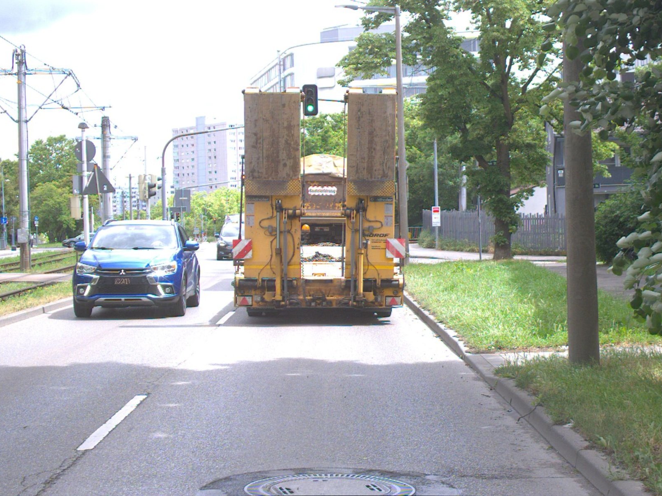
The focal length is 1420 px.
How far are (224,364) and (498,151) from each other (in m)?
31.5

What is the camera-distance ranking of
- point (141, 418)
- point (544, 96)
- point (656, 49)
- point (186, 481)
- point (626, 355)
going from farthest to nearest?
point (544, 96)
point (626, 355)
point (141, 418)
point (656, 49)
point (186, 481)

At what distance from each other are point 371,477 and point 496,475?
776 mm

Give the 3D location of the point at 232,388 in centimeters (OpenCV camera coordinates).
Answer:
(-92, 130, 1321)

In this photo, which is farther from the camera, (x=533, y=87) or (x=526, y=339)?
(x=533, y=87)

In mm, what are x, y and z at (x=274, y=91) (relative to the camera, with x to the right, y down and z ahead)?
(-817, -2233, 20353)

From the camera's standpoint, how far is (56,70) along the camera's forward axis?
51313 millimetres

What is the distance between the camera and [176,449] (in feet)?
31.4

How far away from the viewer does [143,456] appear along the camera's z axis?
9303 millimetres

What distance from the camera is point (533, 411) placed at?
10903 millimetres

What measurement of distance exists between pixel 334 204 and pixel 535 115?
44.8ft

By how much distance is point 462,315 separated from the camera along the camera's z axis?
786 inches

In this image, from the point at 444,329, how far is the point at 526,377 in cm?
759

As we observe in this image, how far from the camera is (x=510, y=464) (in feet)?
29.4

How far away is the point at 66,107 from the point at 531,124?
57.8ft

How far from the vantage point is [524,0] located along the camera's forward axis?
40.0m

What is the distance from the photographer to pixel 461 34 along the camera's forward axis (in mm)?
43568

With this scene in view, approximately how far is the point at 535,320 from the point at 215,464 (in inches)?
367

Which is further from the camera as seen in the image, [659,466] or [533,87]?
[533,87]

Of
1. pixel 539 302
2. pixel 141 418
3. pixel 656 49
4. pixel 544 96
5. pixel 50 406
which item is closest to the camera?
pixel 656 49

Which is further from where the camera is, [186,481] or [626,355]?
[626,355]

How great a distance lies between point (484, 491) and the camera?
26.3 feet

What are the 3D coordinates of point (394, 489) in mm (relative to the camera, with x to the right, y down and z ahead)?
(364, 1372, 8093)
